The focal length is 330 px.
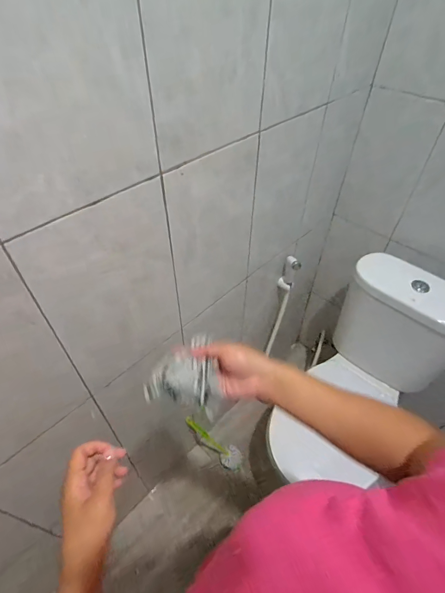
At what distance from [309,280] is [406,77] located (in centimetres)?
80.2

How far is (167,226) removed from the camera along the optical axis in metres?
0.602

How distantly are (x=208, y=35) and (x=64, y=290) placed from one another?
1.400ft

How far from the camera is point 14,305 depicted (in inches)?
18.12

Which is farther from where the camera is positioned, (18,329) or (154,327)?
(154,327)

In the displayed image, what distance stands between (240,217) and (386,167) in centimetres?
55.1

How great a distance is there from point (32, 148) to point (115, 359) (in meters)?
0.449

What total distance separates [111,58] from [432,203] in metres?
0.933

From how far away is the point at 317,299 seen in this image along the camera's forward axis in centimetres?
150.9

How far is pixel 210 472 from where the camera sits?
4.175 ft

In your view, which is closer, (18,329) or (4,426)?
(18,329)

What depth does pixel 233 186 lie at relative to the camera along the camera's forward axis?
69.1cm

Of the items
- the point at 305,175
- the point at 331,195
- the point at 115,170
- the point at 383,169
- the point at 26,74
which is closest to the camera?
the point at 26,74

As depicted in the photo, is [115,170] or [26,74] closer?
[26,74]

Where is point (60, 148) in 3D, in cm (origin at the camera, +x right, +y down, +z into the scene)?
(-19.3, -17.6, 39.3)

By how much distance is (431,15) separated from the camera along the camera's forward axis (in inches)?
30.19

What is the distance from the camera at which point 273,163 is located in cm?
74.0

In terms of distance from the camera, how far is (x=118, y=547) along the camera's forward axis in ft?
3.600

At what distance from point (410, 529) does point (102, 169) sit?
19.21 inches

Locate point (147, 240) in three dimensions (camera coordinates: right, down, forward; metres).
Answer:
(-0.133, -0.099, 0.584)

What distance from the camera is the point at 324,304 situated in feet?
4.901

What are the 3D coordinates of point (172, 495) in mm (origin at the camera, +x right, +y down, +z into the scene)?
(-184, 736, 1218)

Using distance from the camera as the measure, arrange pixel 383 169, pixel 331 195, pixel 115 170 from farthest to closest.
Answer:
pixel 331 195, pixel 383 169, pixel 115 170
